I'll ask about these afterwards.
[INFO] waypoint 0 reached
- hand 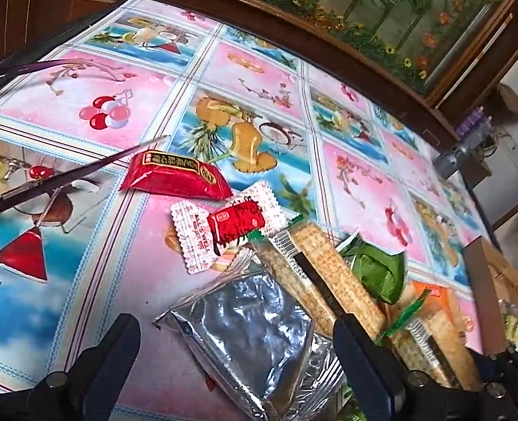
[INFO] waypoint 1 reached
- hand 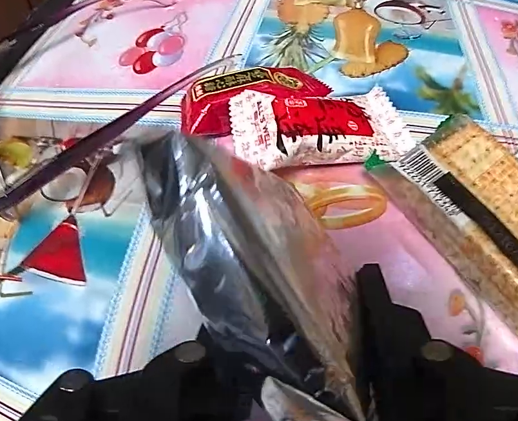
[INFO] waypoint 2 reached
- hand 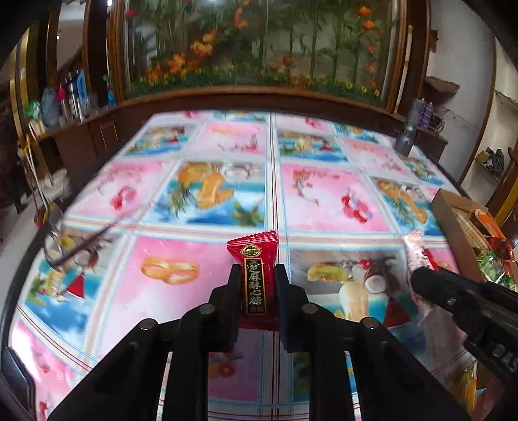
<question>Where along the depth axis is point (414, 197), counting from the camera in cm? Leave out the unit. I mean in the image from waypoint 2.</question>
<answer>25.6</answer>
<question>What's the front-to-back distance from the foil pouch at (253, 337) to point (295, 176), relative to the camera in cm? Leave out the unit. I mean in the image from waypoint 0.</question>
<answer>13.2</answer>
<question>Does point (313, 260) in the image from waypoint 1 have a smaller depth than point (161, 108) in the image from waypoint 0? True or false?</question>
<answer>true</answer>
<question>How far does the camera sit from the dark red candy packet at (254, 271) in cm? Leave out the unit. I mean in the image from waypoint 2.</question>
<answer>11.6</answer>
